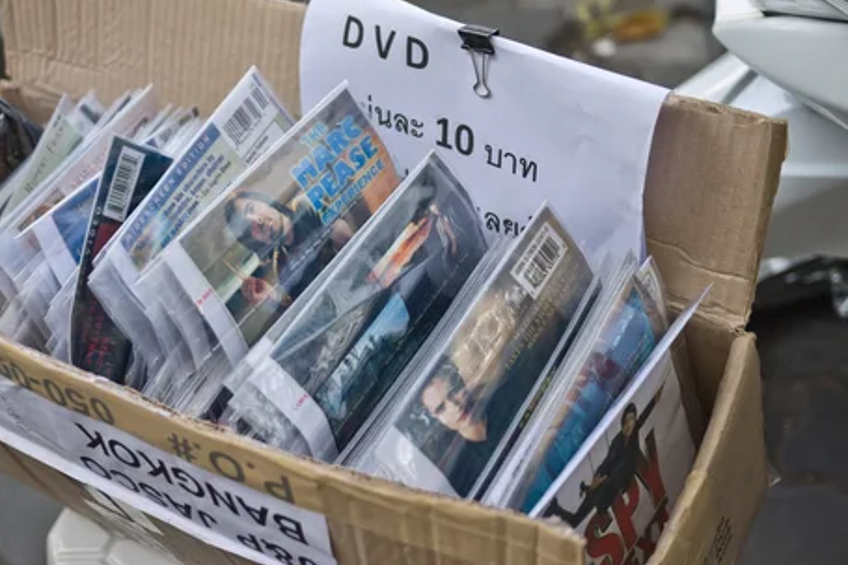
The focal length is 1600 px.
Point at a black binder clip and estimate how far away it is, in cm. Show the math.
Position in the image: (479, 53)
Edge pixels: (476, 27), (483, 97)
Apparent span = sqrt((483 - 476)^2 + (97 - 27)^2) = 70 px
Real span ≈ 4.0 cm
Depth = focal length * real span / apparent span = 1600 * 4.0 / 70 = 91.4 cm
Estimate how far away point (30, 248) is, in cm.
91.4
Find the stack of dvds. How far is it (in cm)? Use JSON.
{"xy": [319, 297], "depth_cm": 84.2}
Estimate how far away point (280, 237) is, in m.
0.883
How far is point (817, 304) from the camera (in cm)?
133.7
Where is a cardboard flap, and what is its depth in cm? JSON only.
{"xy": [258, 28], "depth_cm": 101.6}
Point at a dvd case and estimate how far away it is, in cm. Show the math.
Position in the image: (483, 368)
Edge pixels: (405, 483), (569, 237)
Apparent span = sqrt((569 - 405)^2 + (483 - 237)^2) = 296 px
Real span ≈ 15.2 cm
Depth = focal length * real span / apparent span = 1600 * 15.2 / 296 = 82.2 cm
